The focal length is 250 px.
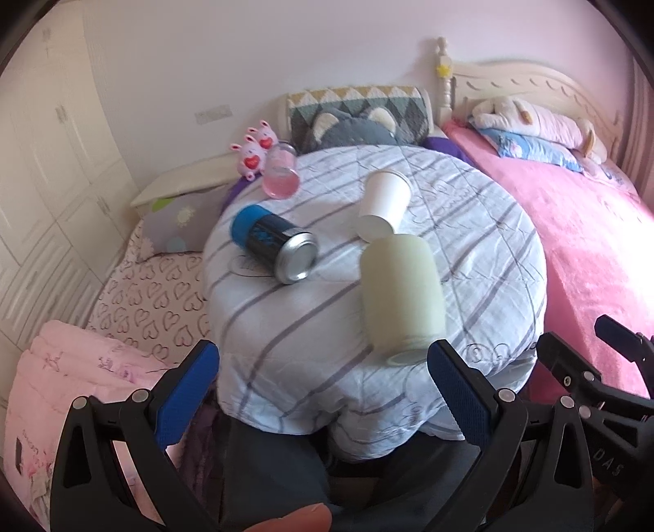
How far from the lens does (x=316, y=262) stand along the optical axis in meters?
0.318

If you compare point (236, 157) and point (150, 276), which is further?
point (236, 157)

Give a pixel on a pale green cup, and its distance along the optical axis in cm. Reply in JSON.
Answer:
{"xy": [399, 287], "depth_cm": 20.3}

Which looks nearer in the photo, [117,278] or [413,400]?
[413,400]

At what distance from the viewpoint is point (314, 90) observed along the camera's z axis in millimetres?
1048

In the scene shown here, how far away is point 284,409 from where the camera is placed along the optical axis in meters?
0.306

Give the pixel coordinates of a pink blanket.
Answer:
[593,254]

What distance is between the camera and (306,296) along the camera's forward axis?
283 mm

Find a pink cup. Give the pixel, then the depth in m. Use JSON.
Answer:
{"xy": [281, 172], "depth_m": 0.409}

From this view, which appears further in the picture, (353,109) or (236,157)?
(236,157)

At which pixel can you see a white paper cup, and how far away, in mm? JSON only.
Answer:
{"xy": [384, 203], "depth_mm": 303}

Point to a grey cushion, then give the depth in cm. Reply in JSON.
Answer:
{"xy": [348, 127], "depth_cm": 94.2}

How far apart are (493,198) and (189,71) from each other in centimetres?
163.0

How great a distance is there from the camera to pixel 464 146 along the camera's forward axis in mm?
894

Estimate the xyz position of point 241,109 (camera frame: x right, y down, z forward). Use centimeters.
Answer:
(-46.3, -93.2, 120.5)

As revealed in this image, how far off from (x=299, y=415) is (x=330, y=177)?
1.389 feet

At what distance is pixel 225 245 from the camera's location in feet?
1.205

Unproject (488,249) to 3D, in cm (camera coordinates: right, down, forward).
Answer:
(22.7, -2.7, 28.8)

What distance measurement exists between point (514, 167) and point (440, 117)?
1.760 ft

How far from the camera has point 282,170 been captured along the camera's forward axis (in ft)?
1.331

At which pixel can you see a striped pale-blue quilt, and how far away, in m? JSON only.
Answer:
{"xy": [470, 254], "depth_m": 0.284}

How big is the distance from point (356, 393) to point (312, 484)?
0.244m

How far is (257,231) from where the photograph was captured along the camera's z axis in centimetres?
28.6
